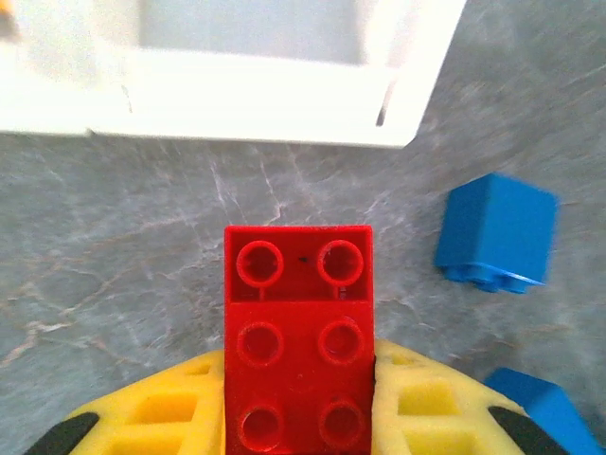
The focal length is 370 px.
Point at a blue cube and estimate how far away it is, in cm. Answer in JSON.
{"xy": [499, 218], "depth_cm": 14.7}
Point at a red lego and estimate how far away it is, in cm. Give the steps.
Position in the image: (299, 326)
Opposite edges: (225, 340), (373, 340)
Apparent size = 373 - 225 = 148 px
Physical size: about 3.0 cm
Distance from the camera = focal length * physical size / apparent size = 370 * 3.0 / 148 = 7.5 cm
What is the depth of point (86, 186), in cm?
15.1
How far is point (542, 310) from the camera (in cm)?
18.0
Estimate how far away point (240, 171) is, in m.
0.16
